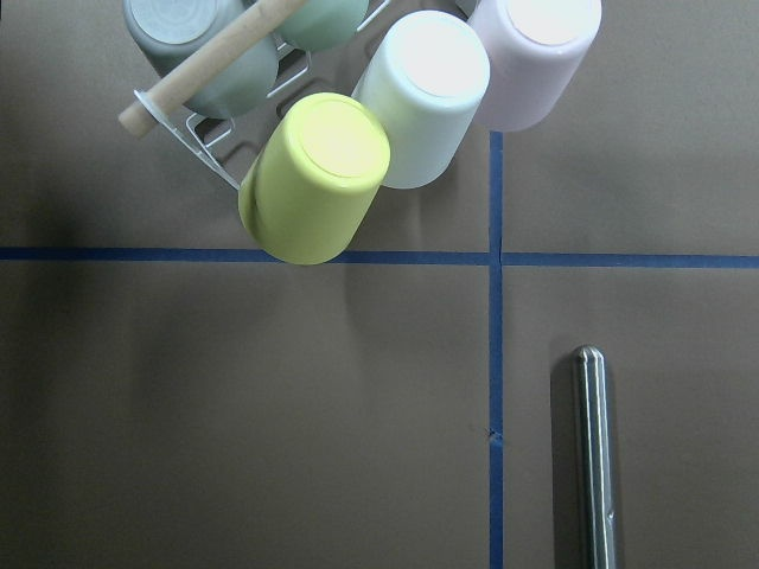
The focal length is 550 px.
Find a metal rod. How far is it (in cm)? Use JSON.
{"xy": [588, 358], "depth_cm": 39.5}
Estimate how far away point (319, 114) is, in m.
0.27
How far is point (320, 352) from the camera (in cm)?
41.6
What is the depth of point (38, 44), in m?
0.43
